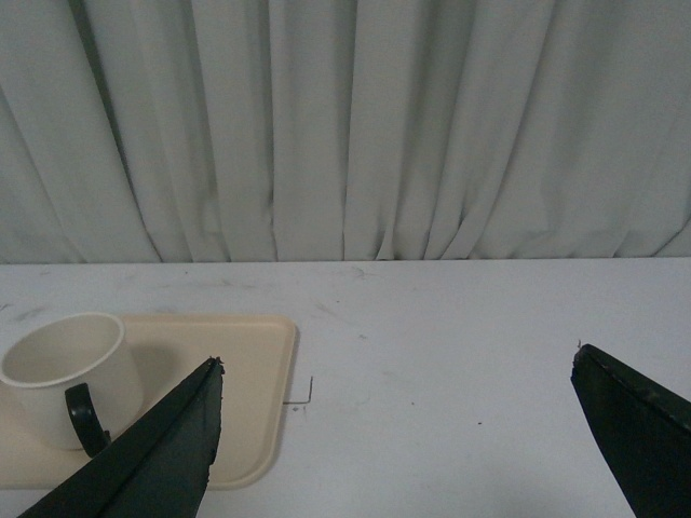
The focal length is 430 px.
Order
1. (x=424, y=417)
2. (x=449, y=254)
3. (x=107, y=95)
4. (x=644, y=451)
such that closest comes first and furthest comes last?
(x=644, y=451), (x=424, y=417), (x=107, y=95), (x=449, y=254)

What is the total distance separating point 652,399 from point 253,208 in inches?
21.38

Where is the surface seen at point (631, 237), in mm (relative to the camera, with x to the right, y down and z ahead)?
(420, -39, 627)

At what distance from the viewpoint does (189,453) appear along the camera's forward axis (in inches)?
3.20

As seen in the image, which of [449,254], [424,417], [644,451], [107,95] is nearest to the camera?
[644,451]

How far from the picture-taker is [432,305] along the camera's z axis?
1.829ft

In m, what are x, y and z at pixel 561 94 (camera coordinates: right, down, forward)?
(0.255, -0.200, 0.503)

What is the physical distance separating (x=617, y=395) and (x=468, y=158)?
0.488m

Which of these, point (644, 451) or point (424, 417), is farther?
point (424, 417)

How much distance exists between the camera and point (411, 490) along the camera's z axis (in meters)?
0.346

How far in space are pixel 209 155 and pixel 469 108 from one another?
320 mm

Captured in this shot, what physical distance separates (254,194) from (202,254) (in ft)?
0.447

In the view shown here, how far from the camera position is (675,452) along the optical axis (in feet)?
0.236

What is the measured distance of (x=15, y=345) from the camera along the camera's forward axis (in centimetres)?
36.6

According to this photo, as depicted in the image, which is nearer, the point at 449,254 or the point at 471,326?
the point at 471,326

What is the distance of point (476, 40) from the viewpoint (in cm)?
45.8

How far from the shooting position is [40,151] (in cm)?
52.2

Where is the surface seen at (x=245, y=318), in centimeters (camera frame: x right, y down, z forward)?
(-12.3, 6.7, 52.6)

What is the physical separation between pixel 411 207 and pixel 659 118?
31.4 cm

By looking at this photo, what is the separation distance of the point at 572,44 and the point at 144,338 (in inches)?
23.31

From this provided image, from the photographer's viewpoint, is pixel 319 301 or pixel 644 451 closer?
pixel 644 451

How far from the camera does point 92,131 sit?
51.2 cm

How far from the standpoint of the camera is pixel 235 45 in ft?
1.505
